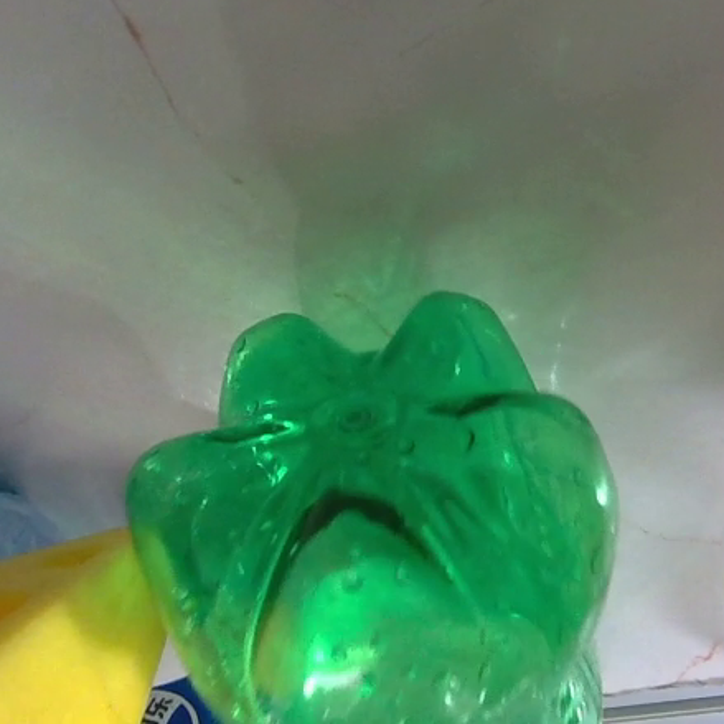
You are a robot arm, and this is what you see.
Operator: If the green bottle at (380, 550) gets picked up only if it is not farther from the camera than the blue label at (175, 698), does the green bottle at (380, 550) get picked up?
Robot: yes
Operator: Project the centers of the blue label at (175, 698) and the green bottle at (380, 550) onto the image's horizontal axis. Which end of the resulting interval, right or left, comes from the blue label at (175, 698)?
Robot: left
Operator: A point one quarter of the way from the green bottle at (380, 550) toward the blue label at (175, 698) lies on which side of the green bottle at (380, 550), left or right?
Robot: left
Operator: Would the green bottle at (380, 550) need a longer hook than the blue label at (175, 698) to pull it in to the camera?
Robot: no
